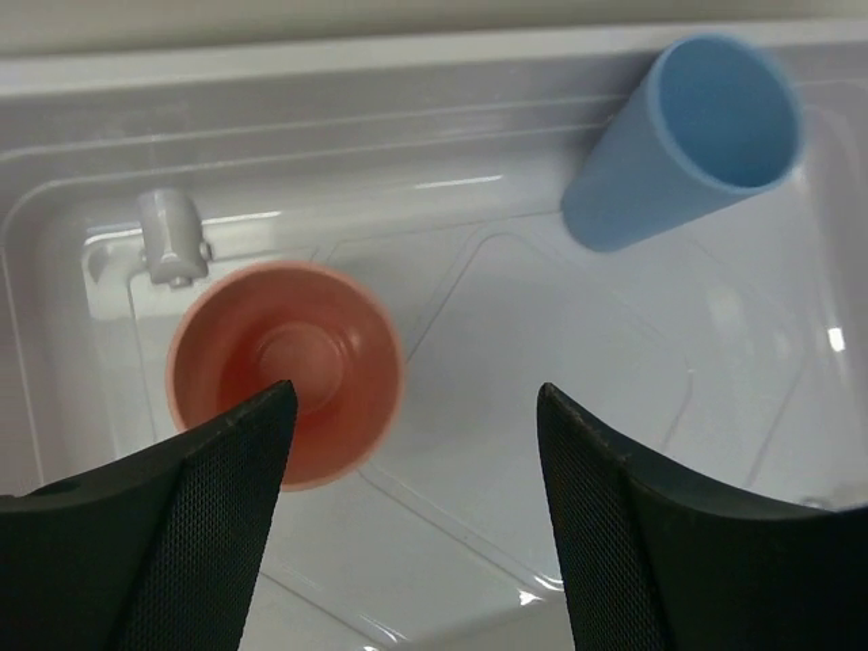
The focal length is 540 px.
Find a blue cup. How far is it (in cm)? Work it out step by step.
Pixel: (707, 136)
Opposite edges: (647, 76), (702, 214)
Span in pixels = sqrt((702 - 647)^2 + (214 - 76)^2) = 149 px
Physical span: about 7.6 cm
Distance from the camera = focal length * physical span / span in pixels = 540 * 7.6 / 149 = 27.5 cm
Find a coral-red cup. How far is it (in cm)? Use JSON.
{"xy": [296, 322], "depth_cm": 31.0}
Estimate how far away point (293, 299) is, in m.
0.257
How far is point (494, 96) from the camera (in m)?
0.285
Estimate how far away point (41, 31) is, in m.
0.208
